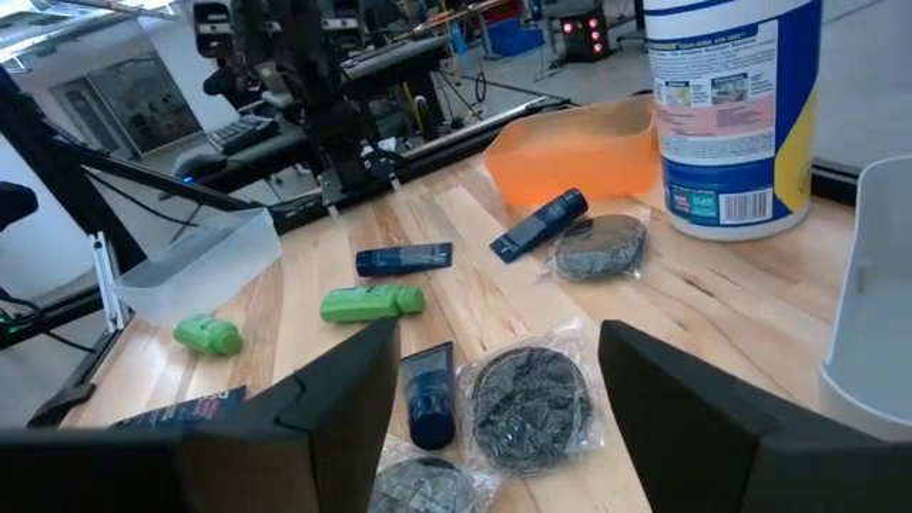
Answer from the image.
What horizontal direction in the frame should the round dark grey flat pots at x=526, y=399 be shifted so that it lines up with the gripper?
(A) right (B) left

B

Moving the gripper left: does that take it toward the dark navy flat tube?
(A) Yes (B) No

A

